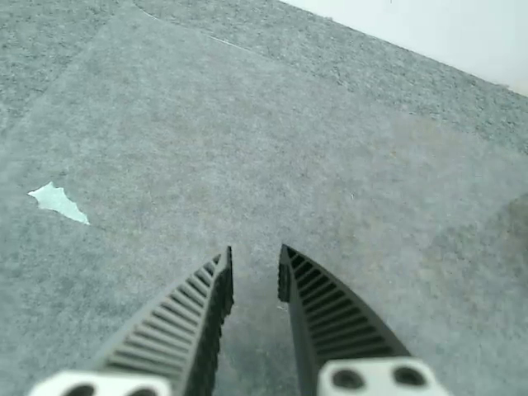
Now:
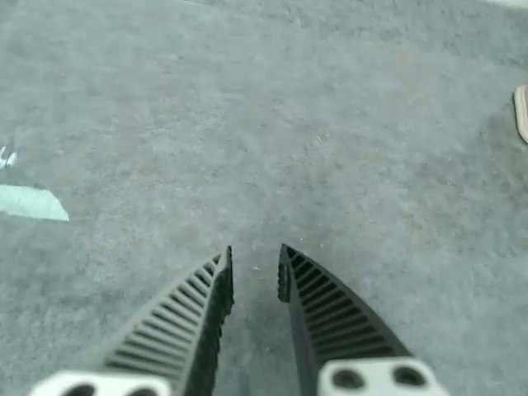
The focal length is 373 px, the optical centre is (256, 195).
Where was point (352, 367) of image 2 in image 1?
on the gripper
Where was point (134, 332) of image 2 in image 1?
on the gripper
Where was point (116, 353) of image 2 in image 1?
on the gripper
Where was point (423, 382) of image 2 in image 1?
on the gripper
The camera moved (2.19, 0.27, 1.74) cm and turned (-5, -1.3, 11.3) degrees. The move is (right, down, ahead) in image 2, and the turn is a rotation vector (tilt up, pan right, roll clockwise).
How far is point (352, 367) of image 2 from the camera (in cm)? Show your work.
Match in image 1: it moves with the camera, so can't triangulate
Depth: about 7.5 cm
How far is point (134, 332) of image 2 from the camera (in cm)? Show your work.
Match in image 1: it moves with the camera, so can't triangulate
Depth: about 9.0 cm
